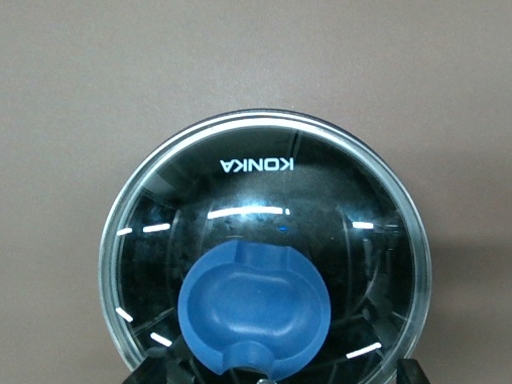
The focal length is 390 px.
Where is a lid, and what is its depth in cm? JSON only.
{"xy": [265, 256], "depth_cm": 16.2}
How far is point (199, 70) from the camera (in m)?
0.271
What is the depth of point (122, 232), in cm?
20.0
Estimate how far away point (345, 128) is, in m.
0.275
